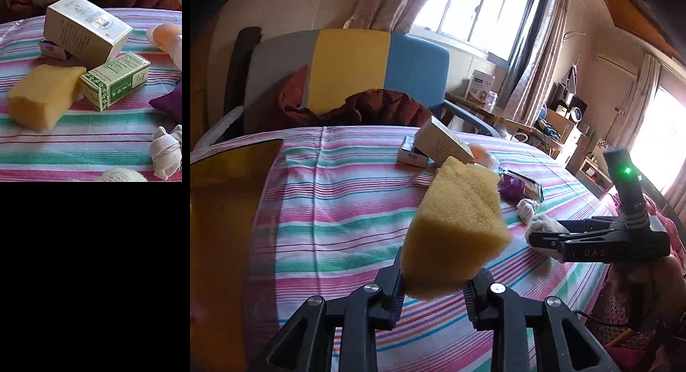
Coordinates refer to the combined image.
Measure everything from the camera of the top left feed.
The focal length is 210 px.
is the knotted white cloth located at column 179, row 150 more distant from the lens than the cream carton located at column 87, row 30
=> No.
Tell me the distance between the cream carton located at column 87, row 30 and the spot at pixel column 77, row 21. [cm]
=> 2 centimeters.
What's the distance between the peach bottle located at column 177, row 43 and the green box located at column 115, row 80 (cm)?
=> 11 centimeters.
What depth does the camera see the peach bottle located at column 177, row 43 at (cm)?
=> 24 centimeters.
What's the straight distance from the spot at pixel column 142, row 70 over to the knotted white cloth located at column 179, row 150 (cm)?
=> 10 centimeters.
Out of the spot at pixel column 114, row 15 and the green box located at column 115, row 80, which one is the farther away?
=> The spot at pixel column 114, row 15.
Taking depth into account, what's the distance between the spot at pixel column 167, row 1 and the spot at pixel column 155, row 32 (cm)?
=> 30 centimeters.
Estimate the true distance between the spot at pixel column 95, row 61 and the spot at pixel column 8, row 48. [cm]
=> 19 centimeters.
